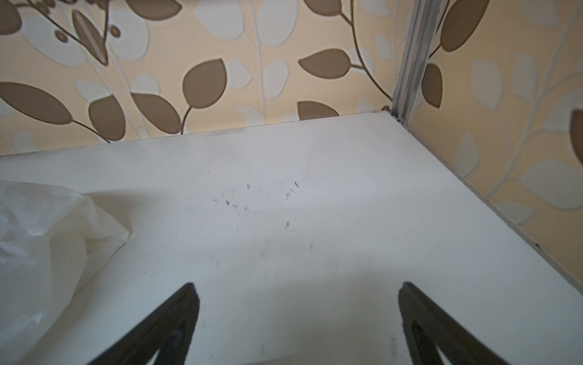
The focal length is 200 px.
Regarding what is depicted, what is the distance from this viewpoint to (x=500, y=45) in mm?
249

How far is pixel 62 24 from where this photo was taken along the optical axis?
34.1 centimetres

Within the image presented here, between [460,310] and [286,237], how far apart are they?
0.165 meters

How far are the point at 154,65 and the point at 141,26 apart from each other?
5.8 centimetres

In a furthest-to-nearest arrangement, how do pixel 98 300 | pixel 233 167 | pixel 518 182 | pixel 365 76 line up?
pixel 365 76 → pixel 233 167 → pixel 518 182 → pixel 98 300

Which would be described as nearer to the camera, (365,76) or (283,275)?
(283,275)

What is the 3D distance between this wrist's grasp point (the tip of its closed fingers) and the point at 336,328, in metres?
0.101

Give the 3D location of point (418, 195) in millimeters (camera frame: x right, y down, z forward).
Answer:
(163, 23, 275)

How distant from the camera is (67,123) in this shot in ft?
1.397

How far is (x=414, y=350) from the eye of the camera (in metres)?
0.082

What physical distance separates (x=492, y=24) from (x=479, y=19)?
22mm

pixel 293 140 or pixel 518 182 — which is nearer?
pixel 518 182

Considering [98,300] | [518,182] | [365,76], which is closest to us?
[98,300]

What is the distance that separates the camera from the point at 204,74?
0.409 metres

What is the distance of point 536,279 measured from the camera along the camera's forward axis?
0.615ft

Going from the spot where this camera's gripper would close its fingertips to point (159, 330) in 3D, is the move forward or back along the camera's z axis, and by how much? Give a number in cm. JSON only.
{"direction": "back", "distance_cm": 2.5}

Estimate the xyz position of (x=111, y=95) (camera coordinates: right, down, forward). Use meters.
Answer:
(-0.372, -0.154, 0.408)

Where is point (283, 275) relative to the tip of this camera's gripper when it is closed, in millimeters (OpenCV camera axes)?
(-12, 39, 105)

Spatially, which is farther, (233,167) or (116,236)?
(233,167)

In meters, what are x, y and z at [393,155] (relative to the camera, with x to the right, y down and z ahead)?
(0.163, -0.034, 0.346)

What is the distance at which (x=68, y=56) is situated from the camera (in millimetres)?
365

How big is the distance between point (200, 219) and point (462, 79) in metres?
0.420

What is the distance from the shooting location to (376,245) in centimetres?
22.0

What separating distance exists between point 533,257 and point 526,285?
0.041m

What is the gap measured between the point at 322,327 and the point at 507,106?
0.317m

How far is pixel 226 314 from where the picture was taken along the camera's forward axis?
0.177 m

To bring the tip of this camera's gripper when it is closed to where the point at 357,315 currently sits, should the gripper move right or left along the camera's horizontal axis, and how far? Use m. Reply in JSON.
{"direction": "right", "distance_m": 0.052}
